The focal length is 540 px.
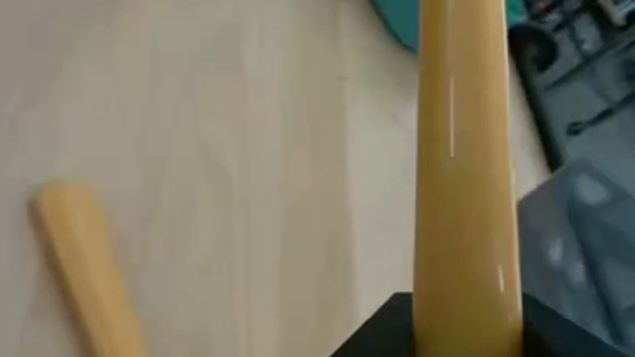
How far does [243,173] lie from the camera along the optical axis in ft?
0.900

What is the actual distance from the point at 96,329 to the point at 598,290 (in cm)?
43.4

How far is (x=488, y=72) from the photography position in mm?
91

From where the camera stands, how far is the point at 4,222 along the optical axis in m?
0.193

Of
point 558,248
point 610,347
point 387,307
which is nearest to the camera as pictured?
point 610,347

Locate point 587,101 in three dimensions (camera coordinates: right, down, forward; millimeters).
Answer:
(2028, -590, 3877)

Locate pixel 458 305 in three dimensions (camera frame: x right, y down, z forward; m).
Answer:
(0.022, 0.020, 0.081)

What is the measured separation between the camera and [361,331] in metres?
0.084

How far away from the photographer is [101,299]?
190mm

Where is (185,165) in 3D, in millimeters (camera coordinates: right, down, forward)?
(-57, -5, 253)

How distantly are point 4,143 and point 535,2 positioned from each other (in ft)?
11.462

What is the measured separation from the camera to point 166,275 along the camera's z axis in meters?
0.217

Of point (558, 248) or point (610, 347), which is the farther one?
point (558, 248)

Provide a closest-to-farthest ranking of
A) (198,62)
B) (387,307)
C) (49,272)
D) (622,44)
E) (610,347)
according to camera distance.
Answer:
(610,347) < (387,307) < (49,272) < (198,62) < (622,44)

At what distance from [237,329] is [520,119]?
1.570 ft

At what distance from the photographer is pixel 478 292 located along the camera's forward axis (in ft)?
0.267

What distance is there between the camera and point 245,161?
0.279m

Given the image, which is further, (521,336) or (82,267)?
(82,267)

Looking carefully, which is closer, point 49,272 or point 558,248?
point 49,272

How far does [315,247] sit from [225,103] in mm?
87

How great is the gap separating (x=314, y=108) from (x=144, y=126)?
11.8 cm

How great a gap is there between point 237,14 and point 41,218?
186mm

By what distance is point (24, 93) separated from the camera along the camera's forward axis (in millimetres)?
223
